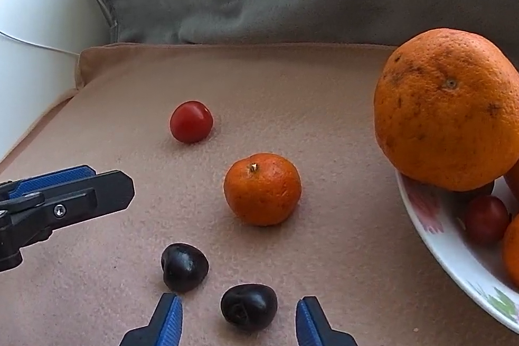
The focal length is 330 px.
Input: Suppose the red tomato @ (190, 124) gets towed away from the mandarin @ (449, 95). Which side of the red tomato @ (190, 124) is at the front, right or left?
Output: left
Input: Sorting objects by depth in ascending order, with depth measured from the camera, which comes last, the red tomato @ (190, 124) or the mandarin @ (449, 95)?
Output: the red tomato
Input: Does moving the mandarin @ (449, 95) a short way to the right in the image take it farther from the red tomato @ (190, 124)?
Output: yes
